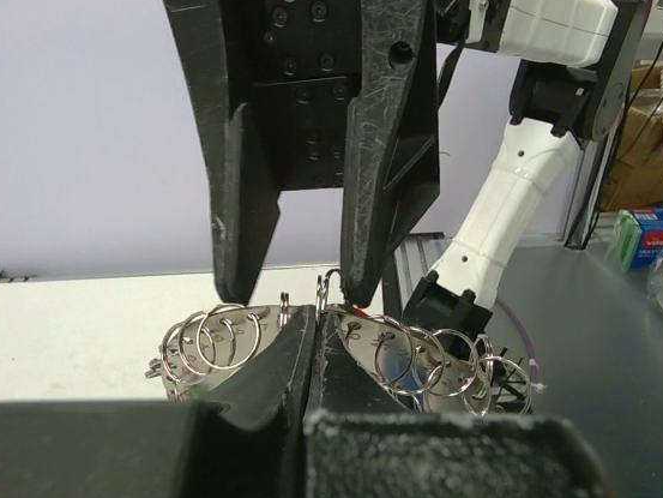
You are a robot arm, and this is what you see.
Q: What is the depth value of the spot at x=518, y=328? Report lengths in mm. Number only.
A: 639
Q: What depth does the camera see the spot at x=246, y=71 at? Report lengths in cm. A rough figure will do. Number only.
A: 17
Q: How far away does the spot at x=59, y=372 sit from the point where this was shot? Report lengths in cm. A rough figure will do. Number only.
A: 65
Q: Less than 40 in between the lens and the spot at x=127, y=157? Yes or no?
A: Yes.
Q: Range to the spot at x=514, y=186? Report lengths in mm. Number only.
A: 469
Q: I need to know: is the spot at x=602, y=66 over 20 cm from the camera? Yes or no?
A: Yes.
